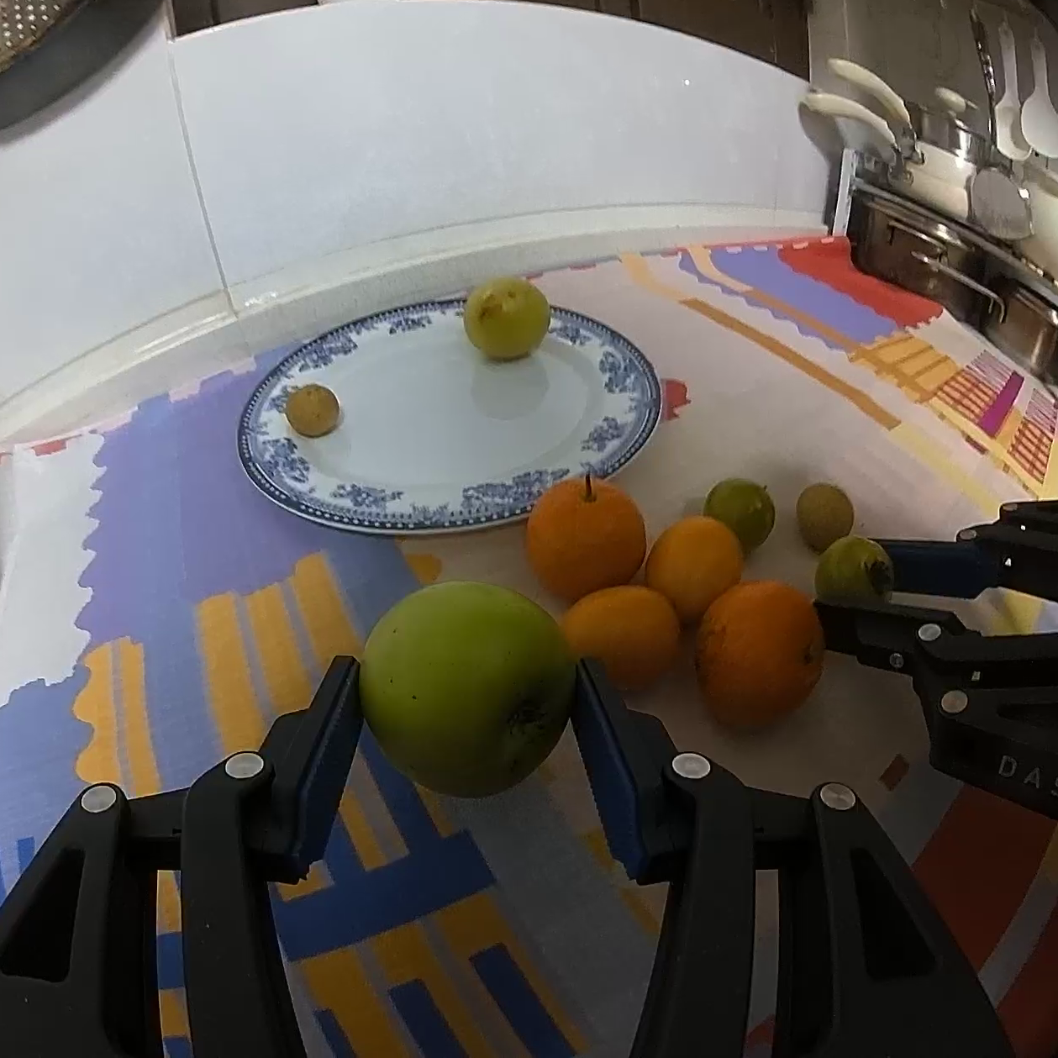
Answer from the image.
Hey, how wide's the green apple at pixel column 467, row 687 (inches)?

1.8

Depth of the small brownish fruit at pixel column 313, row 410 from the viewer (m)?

0.239

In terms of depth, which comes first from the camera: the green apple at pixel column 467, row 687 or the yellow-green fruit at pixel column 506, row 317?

green apple

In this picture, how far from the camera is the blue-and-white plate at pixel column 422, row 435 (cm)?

24.2

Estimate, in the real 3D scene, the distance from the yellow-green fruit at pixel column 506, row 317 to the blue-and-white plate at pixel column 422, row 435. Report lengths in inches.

3.3

